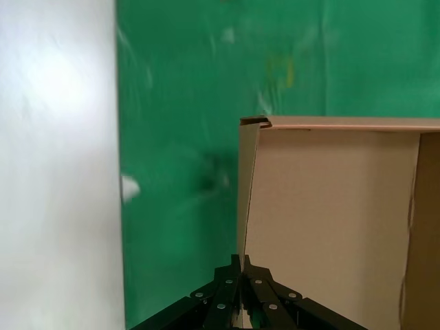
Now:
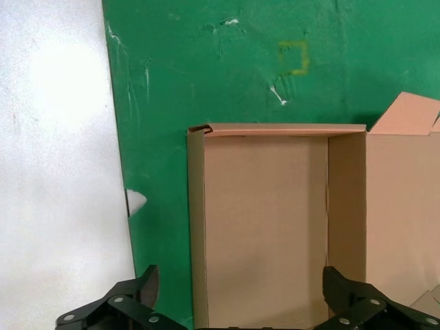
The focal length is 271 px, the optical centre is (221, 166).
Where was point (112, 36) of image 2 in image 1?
[121, 36]
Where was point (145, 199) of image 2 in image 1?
[139, 189]
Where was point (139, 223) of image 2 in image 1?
[131, 208]
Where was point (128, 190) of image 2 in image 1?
[123, 176]
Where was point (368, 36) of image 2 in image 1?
[346, 59]
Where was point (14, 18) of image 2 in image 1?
[34, 11]
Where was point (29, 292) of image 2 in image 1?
[22, 266]
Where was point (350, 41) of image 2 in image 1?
[331, 62]
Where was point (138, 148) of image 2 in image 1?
[136, 139]
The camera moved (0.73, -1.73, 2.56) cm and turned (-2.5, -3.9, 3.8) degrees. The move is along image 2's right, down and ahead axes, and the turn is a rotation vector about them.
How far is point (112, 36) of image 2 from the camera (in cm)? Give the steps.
Match in image 1: (121, 36)
Lens distortion: small
Without the rotation = (121, 36) rotated by (2.5, 3.9, -3.8) degrees = (131, 31)
Shift in x = 131 - 112 = 19 px
Pixels from centre = 131 - 221 = -90 px
Depth = (focal length · move right - pixels from centre · move ahead) / shift = (271 · 0.73 - (-90) · 2.56) / 19 = (197.83 - (-230.4)) / 19 = 428.23 / 19 = 22.5 cm
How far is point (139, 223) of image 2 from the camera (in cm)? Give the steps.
Match in image 1: (131, 208)
Lens distortion: small
Without the rotation = (131, 208) rotated by (2.5, 3.9, -3.8) degrees = (154, 200)
Shift in y = 200 - 223 = -23 px
Pixels from centre = 200 - 166 = 34 px
Depth = (focal length · move down - pixels from centre · move ahead) / shift = (271 · (-1.73) - 34 · 2.56) / (-23) = (-468.83 - 87.04) / (-23) = -555.87 / (-23) = 24.2 cm
